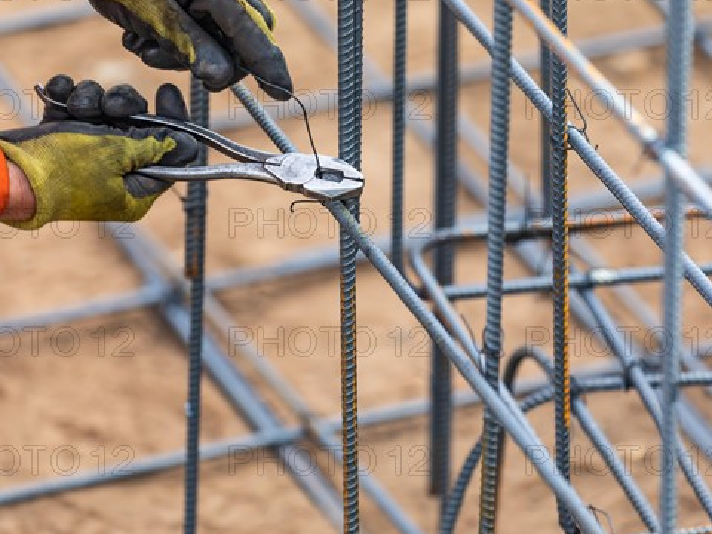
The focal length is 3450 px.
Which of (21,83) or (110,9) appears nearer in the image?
(110,9)

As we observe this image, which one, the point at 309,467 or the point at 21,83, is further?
the point at 21,83

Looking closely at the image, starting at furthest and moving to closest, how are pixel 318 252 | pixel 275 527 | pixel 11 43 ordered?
pixel 11 43
pixel 318 252
pixel 275 527

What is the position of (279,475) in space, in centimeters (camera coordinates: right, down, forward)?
(-21, 57, 938)

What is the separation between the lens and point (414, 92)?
12.2 m

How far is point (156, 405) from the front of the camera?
9730 mm

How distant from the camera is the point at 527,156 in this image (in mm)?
12059

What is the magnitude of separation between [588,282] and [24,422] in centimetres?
206

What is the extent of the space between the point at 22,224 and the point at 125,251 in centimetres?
484

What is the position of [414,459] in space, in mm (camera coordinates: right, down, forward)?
(163, 535, 9617)

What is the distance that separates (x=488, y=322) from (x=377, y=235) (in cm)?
544

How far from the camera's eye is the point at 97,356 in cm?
1004

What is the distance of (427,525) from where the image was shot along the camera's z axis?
9297 millimetres

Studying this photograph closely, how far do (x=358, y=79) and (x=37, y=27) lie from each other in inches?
285

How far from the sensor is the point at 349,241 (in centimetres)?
585

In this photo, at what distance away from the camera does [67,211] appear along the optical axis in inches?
239

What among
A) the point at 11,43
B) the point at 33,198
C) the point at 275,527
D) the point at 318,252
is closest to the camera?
the point at 33,198

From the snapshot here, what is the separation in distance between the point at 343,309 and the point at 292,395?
3.93 metres

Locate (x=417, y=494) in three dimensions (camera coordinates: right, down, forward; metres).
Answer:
(0.17, 0.62, 9.45)

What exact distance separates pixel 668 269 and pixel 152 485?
192 inches

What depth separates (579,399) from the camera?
7.58 m

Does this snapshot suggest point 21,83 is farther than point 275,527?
Yes

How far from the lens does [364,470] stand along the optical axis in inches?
371
